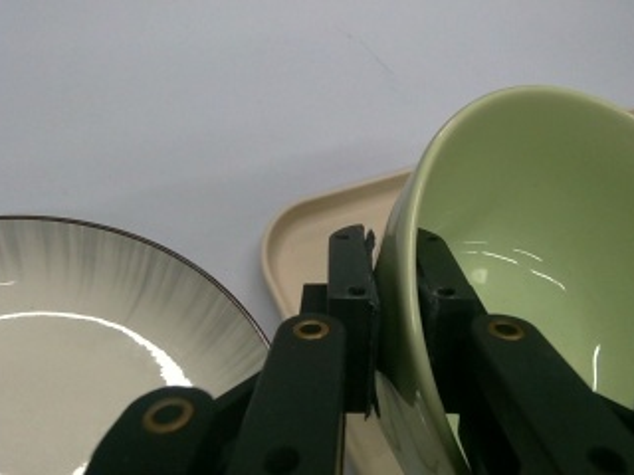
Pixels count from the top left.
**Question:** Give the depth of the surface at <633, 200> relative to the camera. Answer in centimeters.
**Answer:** 11.0

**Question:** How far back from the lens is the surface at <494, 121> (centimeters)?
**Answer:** 9.4

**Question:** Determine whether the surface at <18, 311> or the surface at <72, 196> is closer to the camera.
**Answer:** surface at <18, 311>

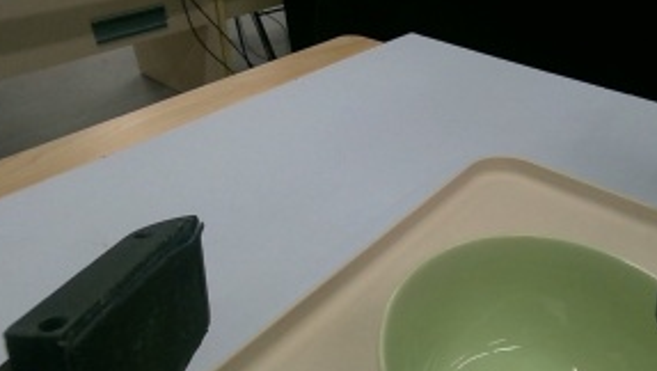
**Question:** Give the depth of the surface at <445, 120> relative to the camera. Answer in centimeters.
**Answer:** 43.1

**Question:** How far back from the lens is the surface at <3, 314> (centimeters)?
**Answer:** 27.0

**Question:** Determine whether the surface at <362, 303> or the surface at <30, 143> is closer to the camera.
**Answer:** surface at <362, 303>

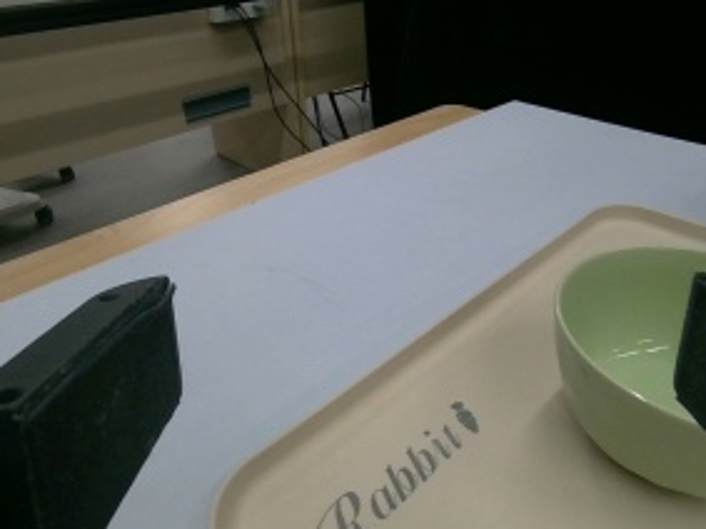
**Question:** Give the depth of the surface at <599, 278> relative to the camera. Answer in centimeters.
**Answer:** 26.0

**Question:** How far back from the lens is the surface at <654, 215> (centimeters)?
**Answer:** 40.1

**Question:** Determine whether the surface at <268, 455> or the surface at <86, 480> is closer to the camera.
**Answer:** surface at <86, 480>

